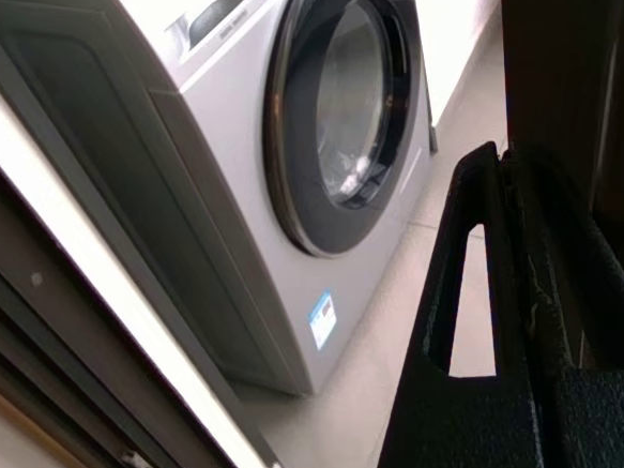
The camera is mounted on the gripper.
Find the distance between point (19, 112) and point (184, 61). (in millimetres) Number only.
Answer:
210
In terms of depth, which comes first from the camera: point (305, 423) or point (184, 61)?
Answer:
point (184, 61)
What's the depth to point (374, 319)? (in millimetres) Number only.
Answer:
1363
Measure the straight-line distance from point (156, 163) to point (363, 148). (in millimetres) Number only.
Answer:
405
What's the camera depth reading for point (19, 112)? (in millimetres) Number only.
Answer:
618
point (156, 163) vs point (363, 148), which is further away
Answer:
point (363, 148)
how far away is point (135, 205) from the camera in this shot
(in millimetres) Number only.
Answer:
997
